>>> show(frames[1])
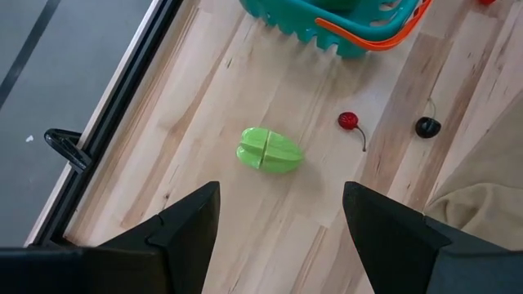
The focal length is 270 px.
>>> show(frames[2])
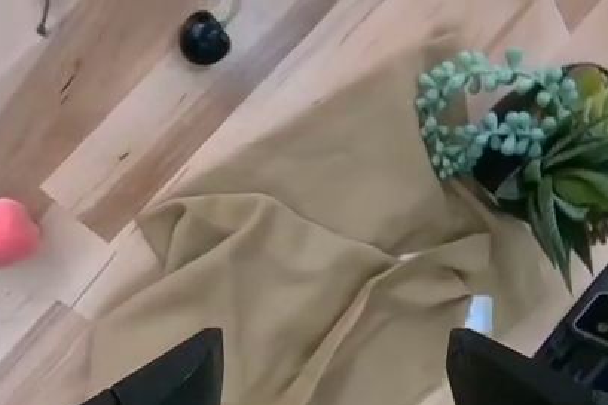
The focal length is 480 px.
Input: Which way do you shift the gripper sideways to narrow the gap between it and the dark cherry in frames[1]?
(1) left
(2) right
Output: (2) right
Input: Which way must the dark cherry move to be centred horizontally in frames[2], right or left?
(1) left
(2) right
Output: (2) right
